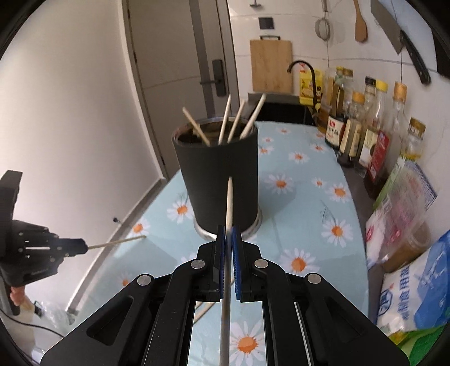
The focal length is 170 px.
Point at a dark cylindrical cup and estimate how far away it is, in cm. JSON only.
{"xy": [207, 168], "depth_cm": 18.6}
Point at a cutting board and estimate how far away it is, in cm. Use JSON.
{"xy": [270, 55], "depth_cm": 80.1}
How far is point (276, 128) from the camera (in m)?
0.600
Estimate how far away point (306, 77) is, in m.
0.787
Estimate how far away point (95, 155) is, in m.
1.082
